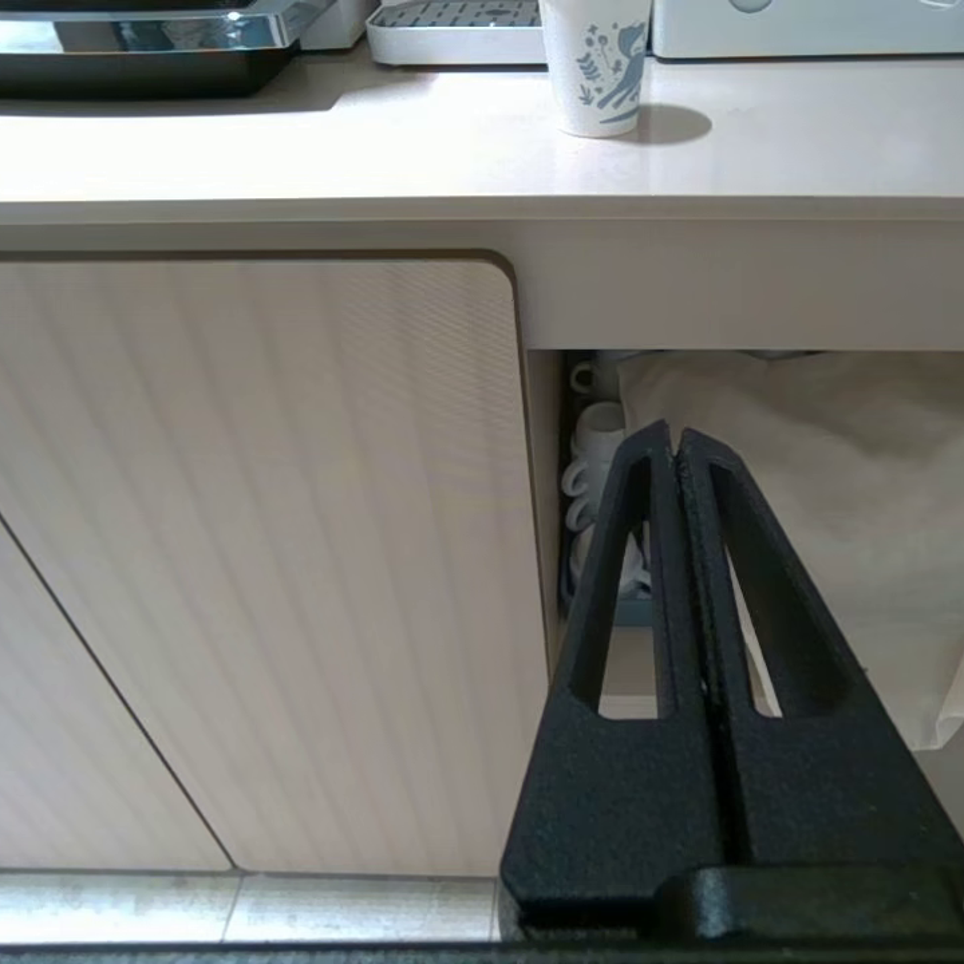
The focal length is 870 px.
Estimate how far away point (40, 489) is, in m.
0.630
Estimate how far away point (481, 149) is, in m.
0.534
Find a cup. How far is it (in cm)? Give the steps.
Pixel: (595, 85)
Edge pixels: (549, 68), (644, 68)
Span in pixels = 644 - 549 = 95 px
True span ~ 5.7 cm
Depth = focal length * true span / span in pixels = 870 * 5.7 / 95 = 52.2 cm
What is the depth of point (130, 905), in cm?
106.5
